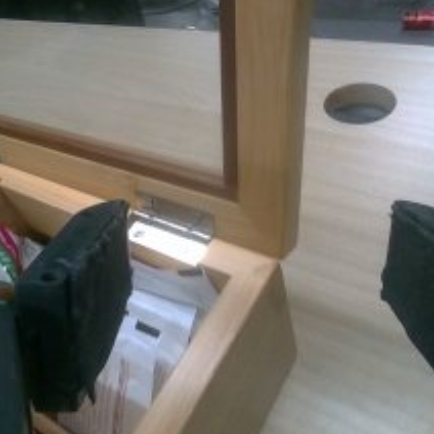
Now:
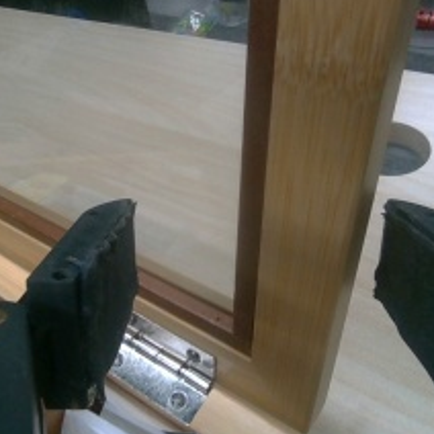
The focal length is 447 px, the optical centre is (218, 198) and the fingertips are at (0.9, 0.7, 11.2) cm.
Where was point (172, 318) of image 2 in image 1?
[180, 189]
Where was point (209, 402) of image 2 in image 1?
[210, 247]
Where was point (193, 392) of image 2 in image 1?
[198, 246]
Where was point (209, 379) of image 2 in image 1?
[210, 234]
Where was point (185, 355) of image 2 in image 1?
[191, 221]
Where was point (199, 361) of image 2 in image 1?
[201, 223]
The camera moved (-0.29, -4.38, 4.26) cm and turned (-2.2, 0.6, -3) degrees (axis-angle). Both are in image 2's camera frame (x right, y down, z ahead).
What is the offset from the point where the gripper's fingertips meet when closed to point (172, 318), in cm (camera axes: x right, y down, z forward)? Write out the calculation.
Same point in image 1: (180, 189)
Lens distortion: small
With the camera's turn undone = (180, 189) rotated by (2.2, -0.6, 3) degrees = (176, 170)
Disparity in y = 170 - 318 = -148 px
Pixels from centre = 170 - 198 = -28 px
Depth = (focal length * move down - pixels from centre * move ahead) / disparity = (447 * (-4.38) - (-28) * 4.26) / (-148) = (-1957.86 - (-119.28)) / (-148) = -1838.58 / (-148) = 12.4 cm
Right of the camera = (x - centre x) * depth / focal length = (172 - 218) * 12.4 / 447 = -1.3 cm
Down from the camera = (y - centre y) * depth / focal length = (318 - 198) * 12.4 / 447 = 3.3 cm
Offset = (right, down, depth) - fingertips = (-1.3, 3.3, 12.4) - (0.9, 0.7, 11.2) = (-2.2, 2.6, 1.2) cm
Between the fingers? no
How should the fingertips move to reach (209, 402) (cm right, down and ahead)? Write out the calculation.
Same point in image 1: (210, 247)
Lens distortion: small
With the camera's turn undone = (210, 247) rotated by (2.2, -0.6, 3) degrees = (203, 229)
Disparity in y = 229 - 402 = -173 px
Pixels from centre = 229 - 198 = 31 px
Depth = (focal length * move down - pixels from centre * move ahead) / disparity = (447 * (-4.38) - 31 * 4.26) / (-173) = (-1957.86 - 132.06) / (-173) = -2089.92 / (-173) = 12.1 cm
Right of the camera = (x - centre x) * depth / focal length = (209 - 218) * 12.1 / 447 = -0.2 cm
Down from the camera = (y - centre y) * depth / focal length = (402 - 198) * 12.1 / 447 = 5.5 cm
Offset = (right, down, depth) - fingertips = (-0.2, 5.5, 12.1) - (0.9, 0.7, 11.2) = (-1.1, 4.8, 0.9) cm
Between the fingers? no
